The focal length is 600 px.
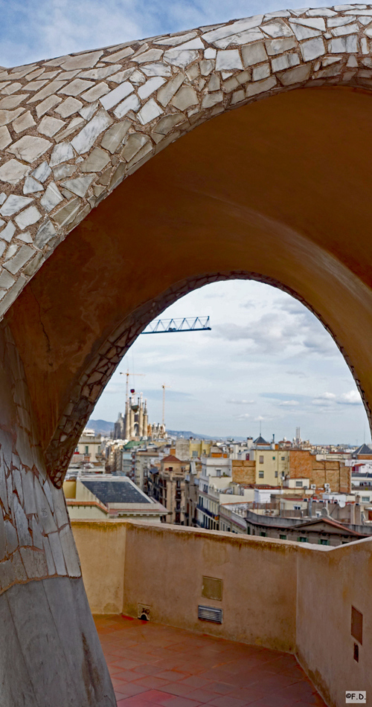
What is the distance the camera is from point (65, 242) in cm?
390

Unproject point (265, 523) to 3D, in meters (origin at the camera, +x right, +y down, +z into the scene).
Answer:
(2.24, 4.82, 16.91)

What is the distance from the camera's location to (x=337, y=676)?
3.94 meters

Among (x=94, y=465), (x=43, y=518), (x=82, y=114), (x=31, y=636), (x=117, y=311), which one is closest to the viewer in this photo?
(x=82, y=114)

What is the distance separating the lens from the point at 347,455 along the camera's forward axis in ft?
197

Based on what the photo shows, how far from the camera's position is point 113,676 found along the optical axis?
4402 mm

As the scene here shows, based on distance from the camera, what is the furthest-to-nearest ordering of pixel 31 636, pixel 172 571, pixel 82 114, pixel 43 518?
1. pixel 172 571
2. pixel 43 518
3. pixel 31 636
4. pixel 82 114

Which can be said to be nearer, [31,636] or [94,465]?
[31,636]

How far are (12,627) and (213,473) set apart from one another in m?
30.8

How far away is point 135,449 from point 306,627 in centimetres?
5425

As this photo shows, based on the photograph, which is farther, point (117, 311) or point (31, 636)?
point (117, 311)

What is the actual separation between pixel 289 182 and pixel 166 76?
49.7 inches

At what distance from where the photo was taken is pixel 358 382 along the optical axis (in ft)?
13.9

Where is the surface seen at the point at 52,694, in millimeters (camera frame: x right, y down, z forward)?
(-671, 1715, 3004)

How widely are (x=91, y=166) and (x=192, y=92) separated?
1.37 ft

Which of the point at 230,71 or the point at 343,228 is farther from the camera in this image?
the point at 343,228

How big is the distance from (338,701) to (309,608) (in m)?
0.91

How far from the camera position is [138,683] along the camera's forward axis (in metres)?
4.29

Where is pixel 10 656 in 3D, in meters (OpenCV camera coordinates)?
(-0.80, 1.37, 2.71)

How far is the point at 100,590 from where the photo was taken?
5777mm

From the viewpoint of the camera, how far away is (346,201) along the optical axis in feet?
9.57

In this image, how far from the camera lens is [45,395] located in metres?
4.11

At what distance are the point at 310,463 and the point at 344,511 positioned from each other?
15038mm
